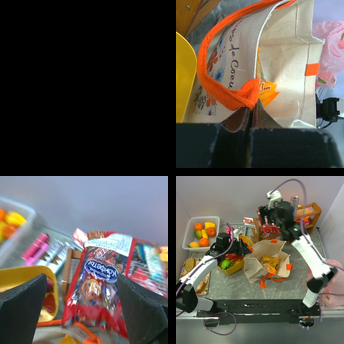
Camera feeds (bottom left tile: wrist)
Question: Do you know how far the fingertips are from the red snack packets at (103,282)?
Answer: 116 mm.

